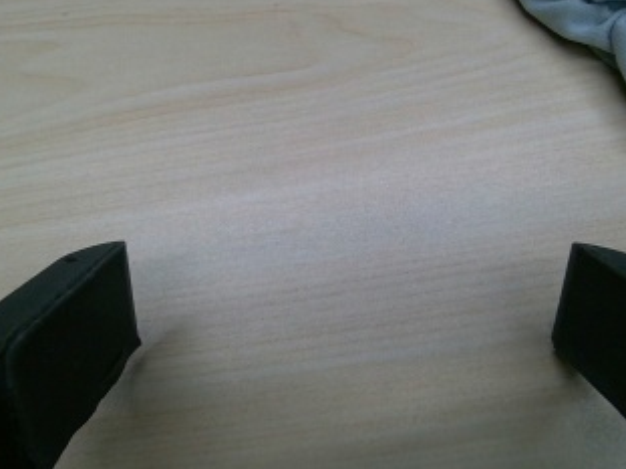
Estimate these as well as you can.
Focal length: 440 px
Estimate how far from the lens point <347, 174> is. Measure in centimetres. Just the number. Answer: 11.8
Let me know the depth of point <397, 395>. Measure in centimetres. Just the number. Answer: 9.2
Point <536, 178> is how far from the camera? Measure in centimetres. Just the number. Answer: 11.5
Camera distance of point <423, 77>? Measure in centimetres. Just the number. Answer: 13.2
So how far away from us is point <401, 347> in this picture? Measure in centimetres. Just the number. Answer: 9.7
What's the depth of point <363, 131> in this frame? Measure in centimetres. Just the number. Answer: 12.4
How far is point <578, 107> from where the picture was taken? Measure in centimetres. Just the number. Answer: 12.5
